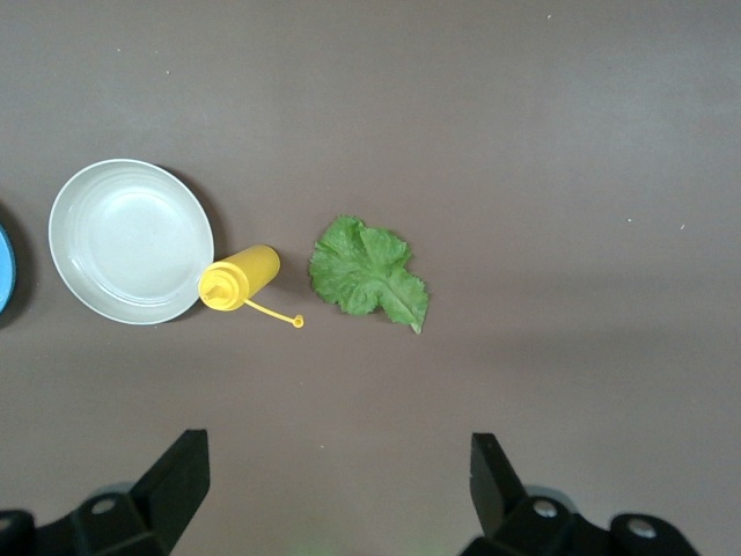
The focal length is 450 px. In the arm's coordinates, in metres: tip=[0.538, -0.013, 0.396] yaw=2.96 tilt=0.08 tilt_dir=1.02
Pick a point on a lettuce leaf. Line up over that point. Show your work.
Lettuce leaf: at (359, 272)
Spot straight below the gripper: (370, 269)
Gap right in the image ≈ -0.013 m
Gap up in the image ≈ -0.004 m
Image right, in the arm's axes = (cos(yaw), sin(yaw)) = (cos(2.96), sin(2.96)) = (-0.984, 0.181)
Image up, in the arm's axes = (-sin(yaw), cos(yaw)) = (-0.181, -0.984)
Move = gap right × image right + gap up × image up = -0.013 × (-0.984, 0.181) + (-0.004) × (-0.181, -0.984) = (0.014, 0.002) m
Goal = tip + move = (0.538, -0.013) + (0.014, 0.002) = (0.552, -0.011) m
Distance to move = √(0.014² + 0.002²) = 0.014 m
Lined up already (within 0.02 m)? 0.014 < 0.02, so yes
